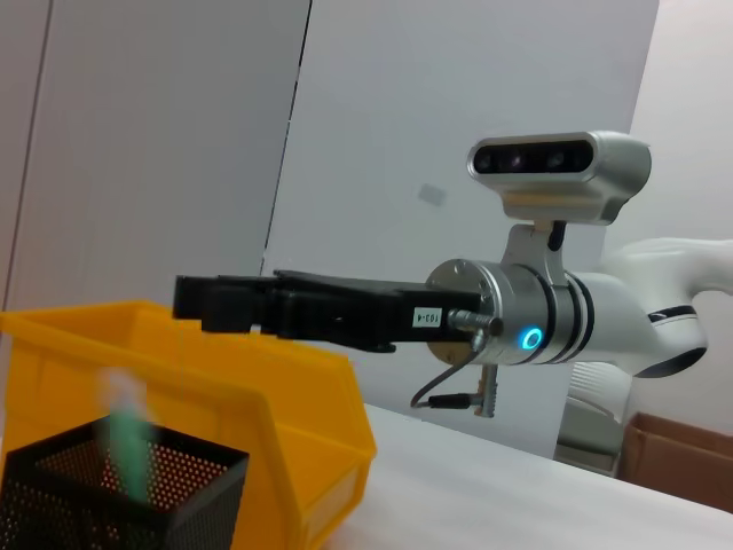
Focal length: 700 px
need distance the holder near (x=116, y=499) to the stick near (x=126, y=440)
7.5 centimetres
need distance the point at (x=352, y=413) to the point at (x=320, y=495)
9.8 centimetres
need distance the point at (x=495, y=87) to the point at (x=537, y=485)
43.9 centimetres
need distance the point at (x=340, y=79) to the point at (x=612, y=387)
208.4 centimetres
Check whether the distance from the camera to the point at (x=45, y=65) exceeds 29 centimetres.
yes
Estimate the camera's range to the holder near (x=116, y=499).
25.4 centimetres
